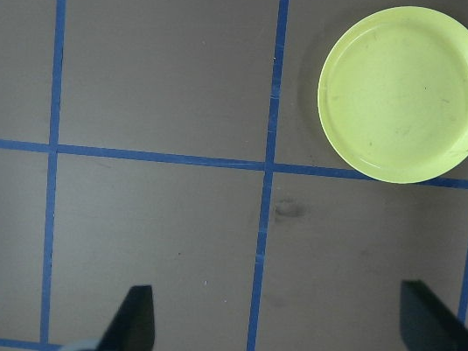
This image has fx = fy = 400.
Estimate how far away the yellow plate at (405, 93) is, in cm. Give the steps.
True span ≈ 18.6 cm
Edges: (345, 33), (466, 155)
Apparent span = √((466 − 345)² + (155 − 33)²) = 172 px
Depth = focal length × true span / apparent span = 400 × 18.6 / 172 = 43.3 cm
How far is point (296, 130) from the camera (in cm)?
44.9
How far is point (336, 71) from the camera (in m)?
0.438
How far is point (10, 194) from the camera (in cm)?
46.2
